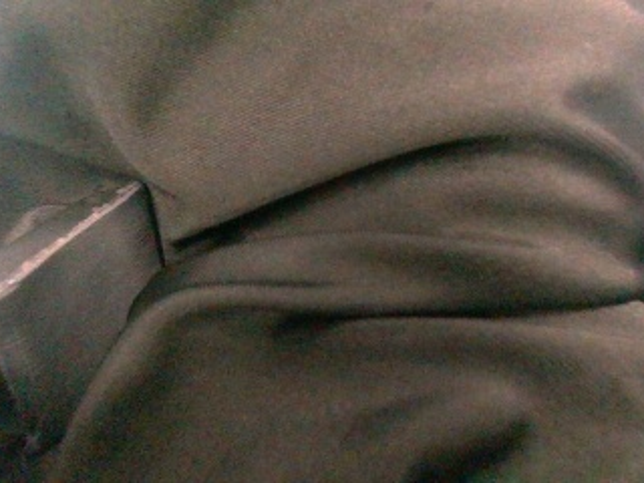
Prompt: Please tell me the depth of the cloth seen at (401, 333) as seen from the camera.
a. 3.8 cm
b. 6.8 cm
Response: b.

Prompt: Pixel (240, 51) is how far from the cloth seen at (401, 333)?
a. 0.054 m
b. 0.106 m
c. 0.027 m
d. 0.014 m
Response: a.

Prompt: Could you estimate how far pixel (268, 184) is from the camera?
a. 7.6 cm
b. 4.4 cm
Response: a.

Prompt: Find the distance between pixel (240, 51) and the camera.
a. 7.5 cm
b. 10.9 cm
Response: a.

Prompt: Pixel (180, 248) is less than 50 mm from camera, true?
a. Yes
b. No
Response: b.

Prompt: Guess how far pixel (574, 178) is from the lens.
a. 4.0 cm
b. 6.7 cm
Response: b.

